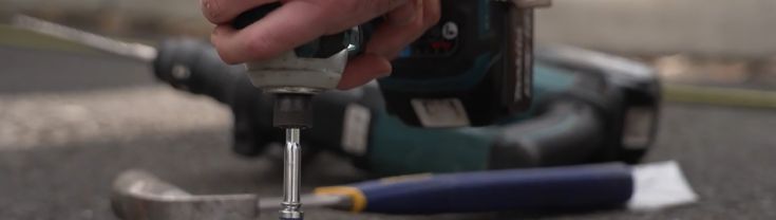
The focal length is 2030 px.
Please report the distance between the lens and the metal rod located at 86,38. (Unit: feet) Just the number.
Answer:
6.3
